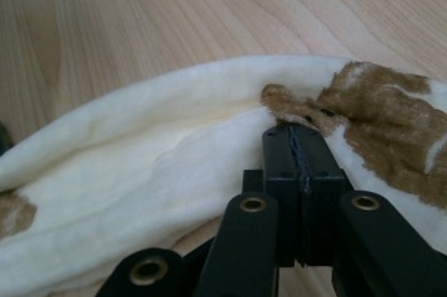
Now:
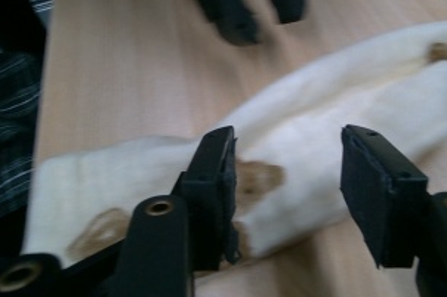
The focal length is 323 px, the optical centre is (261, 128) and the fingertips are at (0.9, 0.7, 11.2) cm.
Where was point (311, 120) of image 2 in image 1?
[104, 158]
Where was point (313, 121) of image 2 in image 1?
[105, 160]
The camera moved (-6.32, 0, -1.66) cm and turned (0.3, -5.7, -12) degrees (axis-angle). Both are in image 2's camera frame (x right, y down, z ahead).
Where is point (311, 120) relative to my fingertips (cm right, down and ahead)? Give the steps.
Match in image 1: (104, 158)
Lens distortion: small
With the camera's turn undone = (104, 158) rotated by (-0.3, 5.7, 12) degrees = (139, 130)
Disparity in x = 139 - 311 = -172 px
Pixels from centre = 139 - 261 = -122 px
Depth = (focal length * move right - pixels from centre * move ahead) / disparity = (323 * (-6.32) - (-122) * (-1.66)) / (-172) = (-2041.36 - 202.52) / (-172) = -2243.88 / (-172) = 13.0 cm
Right of the camera = (x - centre x) * depth / focal length = (311 - 261) * 13.0 / 323 = 2.0 cm
Down from the camera = (y - centre y) * depth / focal length = (120 - 128) * 13.0 / 323 = -0.3 cm
Offset = (right, down, depth) - fingertips = (2.0, -0.3, 13.0) - (0.9, 0.7, 11.2) = (1.1, -1.0, 1.8) cm
Between the fingers? no
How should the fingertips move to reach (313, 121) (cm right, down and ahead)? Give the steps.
Match in image 1: (105, 160)
Lens distortion: small
With the camera's turn undone = (105, 160) rotated by (-0.3, 5.7, 12) degrees = (139, 132)
Disparity in x = 139 - 313 = -174 px
Pixels from centre = 139 - 261 = -122 px
Depth = (focal length * move right - pixels from centre * move ahead) / disparity = (323 * (-6.32) - (-122) * (-1.66)) / (-174) = (-2041.36 - 202.52) / (-174) = -2243.88 / (-174) = 12.9 cm
Right of the camera = (x - centre x) * depth / focal length = (313 - 261) * 12.9 / 323 = 2.1 cm
Down from the camera = (y - centre y) * depth / focal length = (121 - 128) * 12.9 / 323 = -0.3 cm
Offset = (right, down, depth) - fingertips = (2.1, -0.3, 12.9) - (0.9, 0.7, 11.2) = (1.2, -1.0, 1.7) cm
Between the fingers? no
